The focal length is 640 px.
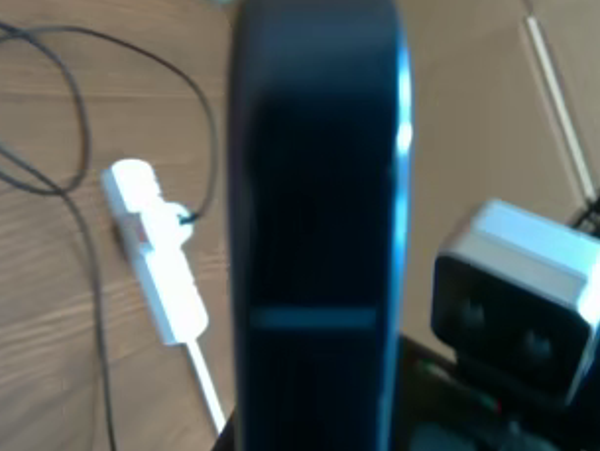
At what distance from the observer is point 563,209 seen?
89.7 centimetres

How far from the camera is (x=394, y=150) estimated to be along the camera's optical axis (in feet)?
0.155

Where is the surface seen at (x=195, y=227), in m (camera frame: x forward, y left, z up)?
(0.815, 0.131, -0.002)

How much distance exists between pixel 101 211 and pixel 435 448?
1.846 ft

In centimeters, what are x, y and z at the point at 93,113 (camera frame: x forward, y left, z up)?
(71.3, 22.9, 12.5)

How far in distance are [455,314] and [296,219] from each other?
0.140 m

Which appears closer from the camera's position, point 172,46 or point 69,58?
point 69,58

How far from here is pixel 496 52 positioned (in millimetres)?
896

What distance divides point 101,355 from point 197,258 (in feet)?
0.668

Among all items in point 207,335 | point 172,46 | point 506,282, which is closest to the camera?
point 506,282

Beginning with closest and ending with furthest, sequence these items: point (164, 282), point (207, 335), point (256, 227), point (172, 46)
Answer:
point (256, 227) < point (164, 282) < point (207, 335) < point (172, 46)

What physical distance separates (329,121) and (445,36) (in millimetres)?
939

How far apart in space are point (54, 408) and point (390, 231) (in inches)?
22.93

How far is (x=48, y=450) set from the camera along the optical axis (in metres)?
0.548

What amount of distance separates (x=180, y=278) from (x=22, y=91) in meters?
0.253

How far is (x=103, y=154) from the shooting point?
710 mm

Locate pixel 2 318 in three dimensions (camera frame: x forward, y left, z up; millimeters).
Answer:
(546, 251, -78)

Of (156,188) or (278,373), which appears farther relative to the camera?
(156,188)

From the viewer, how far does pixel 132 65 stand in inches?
31.56

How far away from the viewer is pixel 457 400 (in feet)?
0.647

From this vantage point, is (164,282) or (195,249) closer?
(164,282)

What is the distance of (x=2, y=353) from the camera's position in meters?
0.536

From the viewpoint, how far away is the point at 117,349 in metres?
0.646
